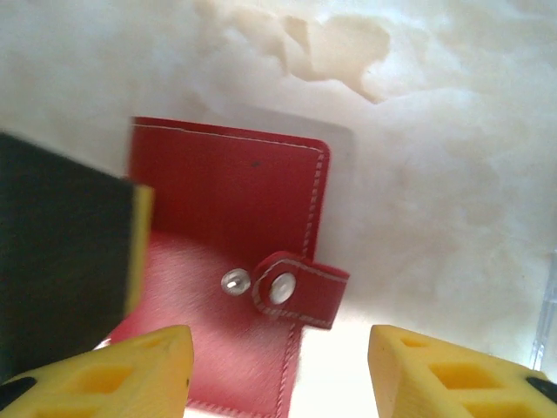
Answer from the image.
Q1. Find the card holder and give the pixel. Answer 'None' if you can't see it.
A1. (231,261)

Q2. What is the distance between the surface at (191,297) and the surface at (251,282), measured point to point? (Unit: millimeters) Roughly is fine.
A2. 24 millimeters.

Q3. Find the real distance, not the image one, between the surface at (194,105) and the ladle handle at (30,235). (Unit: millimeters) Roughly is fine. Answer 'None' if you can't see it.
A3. None

